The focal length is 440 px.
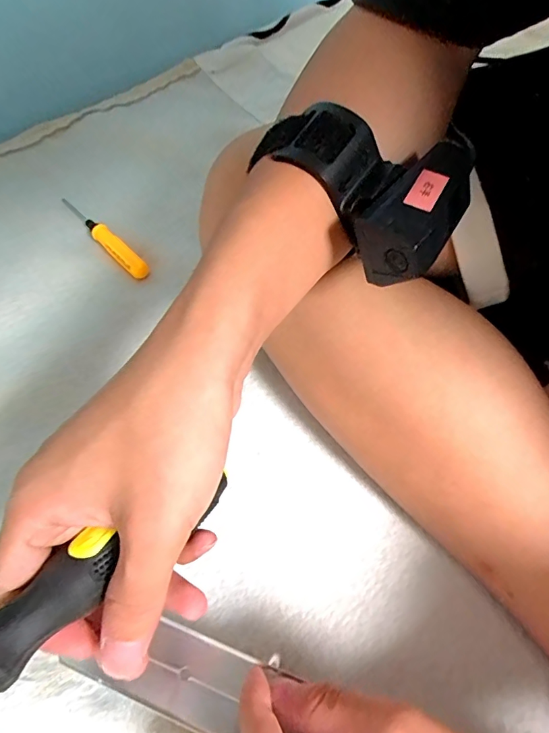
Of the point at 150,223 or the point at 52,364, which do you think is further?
the point at 150,223

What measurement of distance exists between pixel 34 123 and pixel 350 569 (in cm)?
51.7

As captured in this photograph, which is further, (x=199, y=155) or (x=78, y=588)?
(x=199, y=155)

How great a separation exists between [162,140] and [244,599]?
0.451 metres

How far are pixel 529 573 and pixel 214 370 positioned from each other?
192 millimetres

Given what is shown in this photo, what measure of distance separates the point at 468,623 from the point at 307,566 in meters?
0.092

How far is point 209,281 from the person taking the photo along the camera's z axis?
0.168 meters

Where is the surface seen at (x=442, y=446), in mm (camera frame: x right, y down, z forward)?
(89, 42, 234)

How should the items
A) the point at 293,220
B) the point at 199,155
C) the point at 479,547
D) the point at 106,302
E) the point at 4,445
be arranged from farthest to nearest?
1. the point at 199,155
2. the point at 106,302
3. the point at 4,445
4. the point at 479,547
5. the point at 293,220

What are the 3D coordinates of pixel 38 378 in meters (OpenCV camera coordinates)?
(-0.176, 0.009, 0.331)

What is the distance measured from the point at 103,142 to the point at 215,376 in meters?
0.420

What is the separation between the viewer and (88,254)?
0.392m

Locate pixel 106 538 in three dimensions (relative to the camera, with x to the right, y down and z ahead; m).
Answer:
(-0.062, 0.063, 0.163)

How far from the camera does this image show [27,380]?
1.083 feet

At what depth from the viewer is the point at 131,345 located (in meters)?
0.347

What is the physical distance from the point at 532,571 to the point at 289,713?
13.5cm

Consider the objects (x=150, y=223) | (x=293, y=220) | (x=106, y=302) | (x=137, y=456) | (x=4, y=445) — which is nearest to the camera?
(x=137, y=456)

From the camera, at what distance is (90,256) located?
1.282 feet

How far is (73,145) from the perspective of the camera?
0.463m

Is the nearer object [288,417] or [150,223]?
[288,417]

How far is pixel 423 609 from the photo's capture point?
24.8 centimetres

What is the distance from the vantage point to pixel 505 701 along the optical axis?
0.746 ft

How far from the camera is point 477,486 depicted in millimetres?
229
